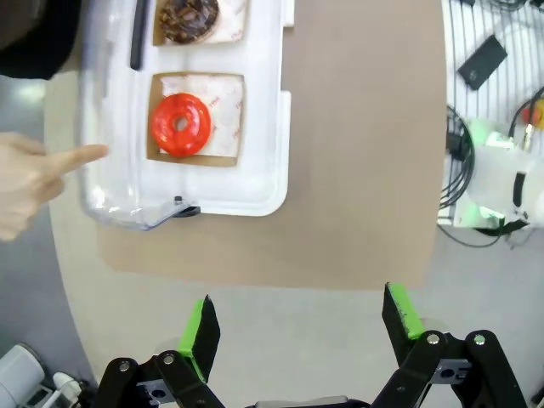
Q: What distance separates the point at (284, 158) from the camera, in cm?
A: It's 42.6 centimetres away.
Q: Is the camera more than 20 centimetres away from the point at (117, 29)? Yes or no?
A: yes
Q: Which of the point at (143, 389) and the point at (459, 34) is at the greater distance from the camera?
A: My answer is the point at (459, 34).
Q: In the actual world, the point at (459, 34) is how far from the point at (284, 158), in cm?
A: roughly 54.5 centimetres
